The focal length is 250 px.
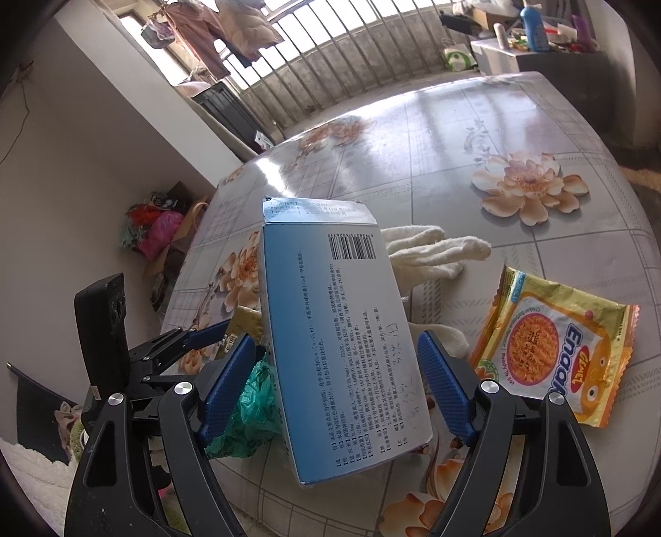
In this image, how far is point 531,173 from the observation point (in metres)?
0.166

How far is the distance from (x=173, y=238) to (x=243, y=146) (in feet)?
2.240

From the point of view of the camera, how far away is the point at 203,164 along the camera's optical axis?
3.474 feet

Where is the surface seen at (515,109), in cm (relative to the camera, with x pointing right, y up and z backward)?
(22.0, 20.4, -20.9)

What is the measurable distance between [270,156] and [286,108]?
2108mm

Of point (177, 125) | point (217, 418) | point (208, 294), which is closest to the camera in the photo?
point (217, 418)

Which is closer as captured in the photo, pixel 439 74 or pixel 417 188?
pixel 417 188

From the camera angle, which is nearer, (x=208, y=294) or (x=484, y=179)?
(x=484, y=179)

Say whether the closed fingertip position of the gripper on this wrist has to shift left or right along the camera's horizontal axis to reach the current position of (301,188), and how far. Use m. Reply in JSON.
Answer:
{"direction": "left", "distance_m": 0.053}

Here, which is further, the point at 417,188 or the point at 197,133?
the point at 197,133

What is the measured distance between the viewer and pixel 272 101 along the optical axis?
6.525ft

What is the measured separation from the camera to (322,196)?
0.299 metres

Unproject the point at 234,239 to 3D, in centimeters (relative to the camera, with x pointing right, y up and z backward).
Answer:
(-16.0, 5.1, -36.2)

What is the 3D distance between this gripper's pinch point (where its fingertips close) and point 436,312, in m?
0.071

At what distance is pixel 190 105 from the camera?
101.0cm

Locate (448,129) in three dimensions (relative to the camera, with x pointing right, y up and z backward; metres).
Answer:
(0.131, 0.172, -0.248)

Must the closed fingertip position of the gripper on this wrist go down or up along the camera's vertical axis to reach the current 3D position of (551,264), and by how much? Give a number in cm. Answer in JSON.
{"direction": "up", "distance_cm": 4.2}

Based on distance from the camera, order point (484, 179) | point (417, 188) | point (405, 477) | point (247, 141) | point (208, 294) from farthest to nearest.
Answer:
1. point (247, 141)
2. point (208, 294)
3. point (417, 188)
4. point (484, 179)
5. point (405, 477)

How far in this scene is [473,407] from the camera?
6.7 centimetres

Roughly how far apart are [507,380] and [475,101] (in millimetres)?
338

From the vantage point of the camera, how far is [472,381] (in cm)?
7.7

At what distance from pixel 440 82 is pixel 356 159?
1721 millimetres

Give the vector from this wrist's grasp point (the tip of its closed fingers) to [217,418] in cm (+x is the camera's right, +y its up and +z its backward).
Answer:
(-4.3, -1.4, 5.9)

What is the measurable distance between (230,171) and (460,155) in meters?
1.304

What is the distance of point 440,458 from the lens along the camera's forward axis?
109mm

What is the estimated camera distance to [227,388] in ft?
0.267

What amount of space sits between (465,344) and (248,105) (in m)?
2.683
